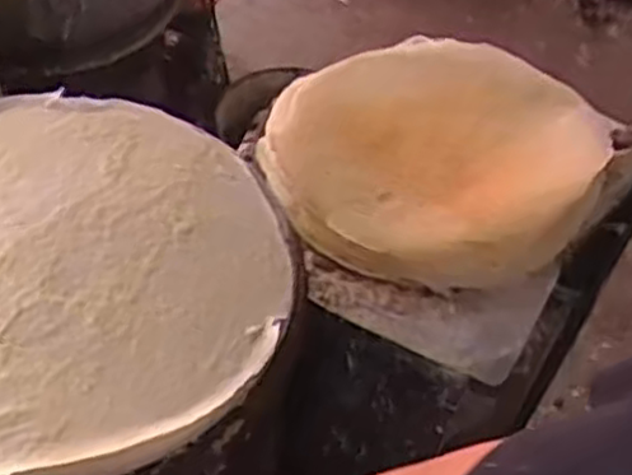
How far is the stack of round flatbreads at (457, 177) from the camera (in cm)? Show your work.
Edge pixels: (256, 156), (614, 156)
True size ≈ 41.1 cm
Size in the image = 614 − 256 = 358 px
Focal length ≈ 880 px
Depth = focal length × true size ÷ size in the image = 880 × 41.1 ÷ 358 = 101.0 cm
